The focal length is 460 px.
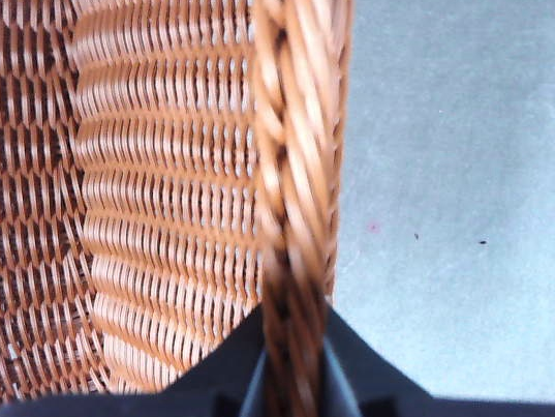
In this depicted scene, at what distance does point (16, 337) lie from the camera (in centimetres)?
23.4

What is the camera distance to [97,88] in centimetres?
23.1

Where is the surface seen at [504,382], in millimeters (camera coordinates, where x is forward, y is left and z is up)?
(368, -183, -140)

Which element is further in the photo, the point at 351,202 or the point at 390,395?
the point at 351,202

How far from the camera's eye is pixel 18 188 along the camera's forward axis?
0.773 ft

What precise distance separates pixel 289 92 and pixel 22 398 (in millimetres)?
222

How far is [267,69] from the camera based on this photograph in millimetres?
94

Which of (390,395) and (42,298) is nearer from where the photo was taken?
(390,395)

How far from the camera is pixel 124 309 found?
22.9cm

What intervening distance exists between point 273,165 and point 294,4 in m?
0.030

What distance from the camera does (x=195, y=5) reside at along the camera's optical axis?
18.2cm

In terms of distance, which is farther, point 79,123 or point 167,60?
point 79,123

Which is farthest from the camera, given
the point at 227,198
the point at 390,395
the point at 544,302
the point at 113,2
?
the point at 544,302

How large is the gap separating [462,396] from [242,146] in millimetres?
314

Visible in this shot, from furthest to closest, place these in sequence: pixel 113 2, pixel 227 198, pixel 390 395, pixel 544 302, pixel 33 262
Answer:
pixel 544 302 > pixel 33 262 > pixel 113 2 > pixel 227 198 > pixel 390 395

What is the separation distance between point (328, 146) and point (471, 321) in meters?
0.341

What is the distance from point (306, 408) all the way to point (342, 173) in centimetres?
33.2

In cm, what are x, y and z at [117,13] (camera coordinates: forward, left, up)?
(21.6, 7.2, 8.7)

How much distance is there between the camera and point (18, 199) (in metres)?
0.236

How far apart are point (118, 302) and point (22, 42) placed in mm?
134

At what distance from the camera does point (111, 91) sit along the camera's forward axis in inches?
8.81

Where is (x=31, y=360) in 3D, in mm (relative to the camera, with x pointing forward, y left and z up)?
(238, 122, -76)

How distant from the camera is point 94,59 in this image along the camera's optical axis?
0.761ft
